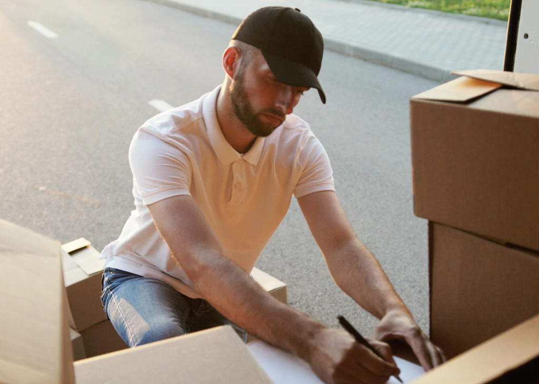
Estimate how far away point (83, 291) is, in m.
2.240
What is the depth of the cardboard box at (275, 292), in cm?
242.2
